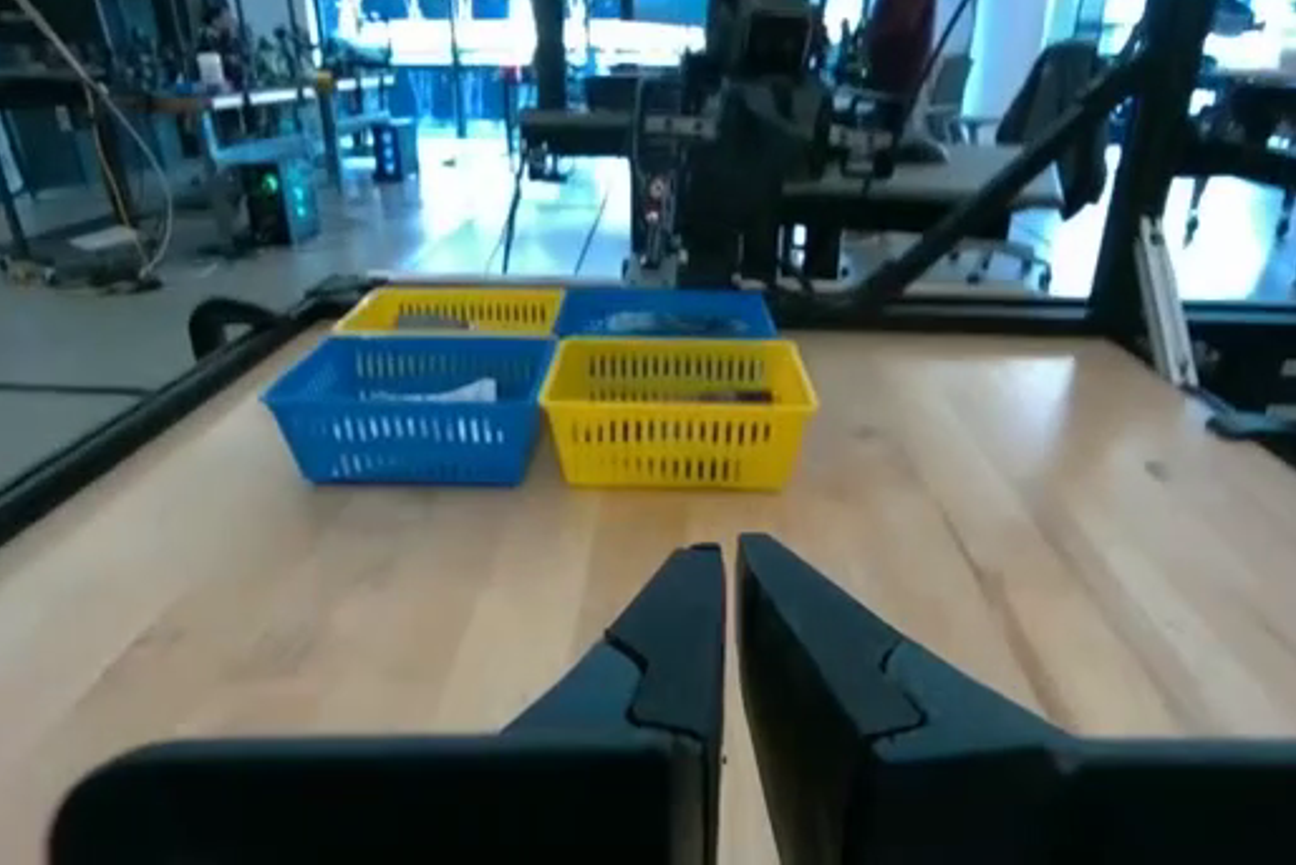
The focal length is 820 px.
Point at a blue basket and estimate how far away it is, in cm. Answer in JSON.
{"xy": [369, 437], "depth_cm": 45.7}
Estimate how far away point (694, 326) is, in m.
0.58
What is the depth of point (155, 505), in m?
0.46
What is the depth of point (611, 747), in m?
0.04
